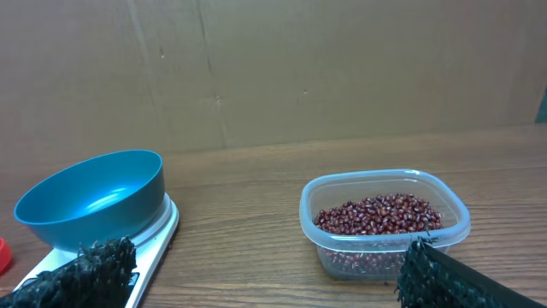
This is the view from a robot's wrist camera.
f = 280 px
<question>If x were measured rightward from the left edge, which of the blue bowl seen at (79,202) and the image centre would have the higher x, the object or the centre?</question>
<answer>The centre</answer>
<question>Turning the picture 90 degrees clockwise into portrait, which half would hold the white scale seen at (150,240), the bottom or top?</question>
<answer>Top</answer>
